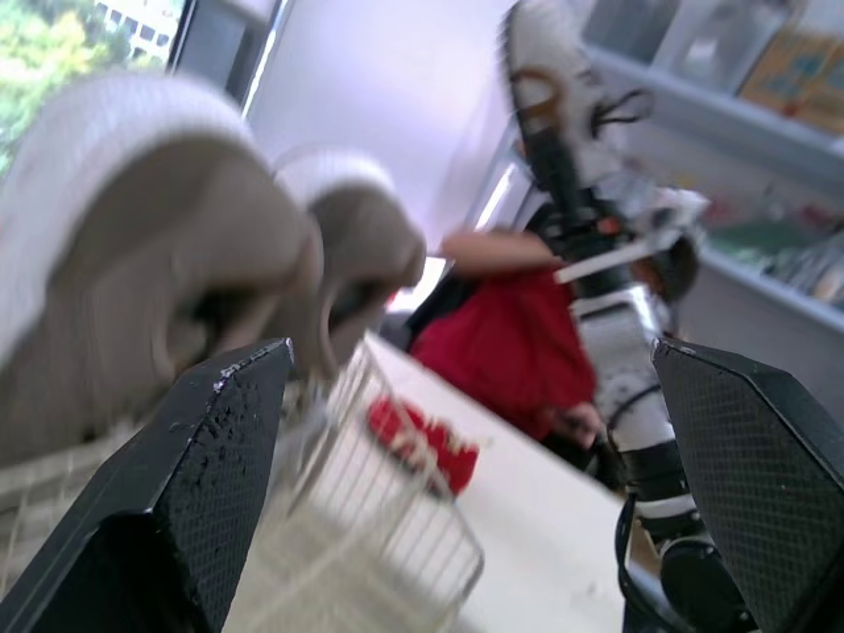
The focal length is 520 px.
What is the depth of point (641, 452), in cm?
37.3
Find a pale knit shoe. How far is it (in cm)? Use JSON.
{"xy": [373, 251], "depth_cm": 26.4}
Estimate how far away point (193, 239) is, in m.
0.192
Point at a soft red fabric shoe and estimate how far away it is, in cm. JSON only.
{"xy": [462, 451], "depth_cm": 55.7}
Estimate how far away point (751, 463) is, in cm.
7.2
